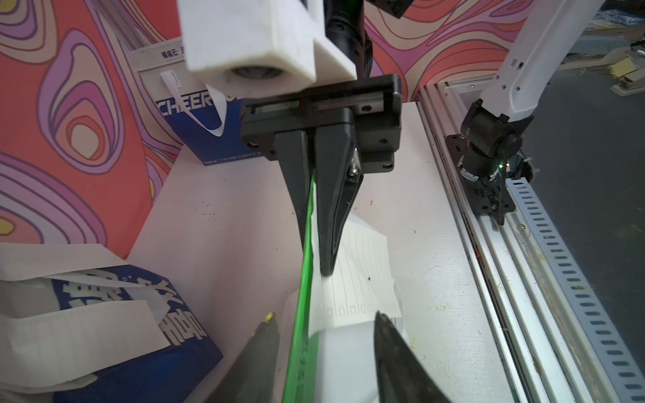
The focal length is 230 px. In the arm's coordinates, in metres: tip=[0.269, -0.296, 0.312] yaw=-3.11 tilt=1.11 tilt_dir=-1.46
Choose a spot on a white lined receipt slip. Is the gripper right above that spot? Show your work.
White lined receipt slip: pixel (354, 293)
Going straight down, the gripper lands at: (358, 362)
Error right in the picture ≈ 0.012 m
Error up in the picture ≈ 0.026 m
Picture right, in the arm's axes = (cos(yaw), sin(yaw)) = (cos(-3.11), sin(-3.11)) = (-1.000, -0.032)
Picture up, in the arm's axes = (-sin(yaw), cos(yaw)) = (0.032, -1.000)
Move = error right · picture right + error up · picture up = 0.012 · (-1.000, -0.032) + 0.026 · (0.032, -1.000) = (-0.011, -0.026) m
Target = tip + move = (0.269, -0.296) + (-0.011, -0.026) = (0.258, -0.322) m
Distance to move = √((-0.011)² + (-0.026)²) = 0.028 m
Lined up (within 0.02 m)? 0.028 ≥ 0.02, so no
